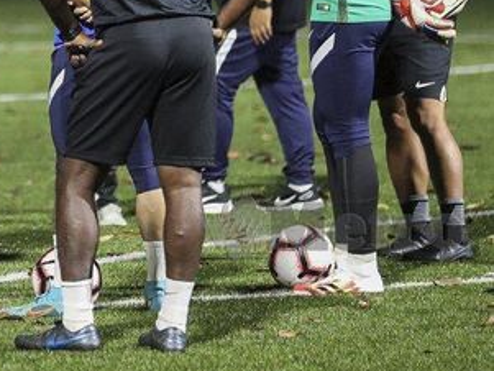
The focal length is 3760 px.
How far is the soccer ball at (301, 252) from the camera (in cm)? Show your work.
Opposite edges: (268, 257), (334, 257)
Real span ~ 28.1 cm
Span in the image = 334 - 268 = 66 px
Distance from the camera = focal length * real span / span in the image = 3760 * 28.1 / 66 = 1600.8 cm
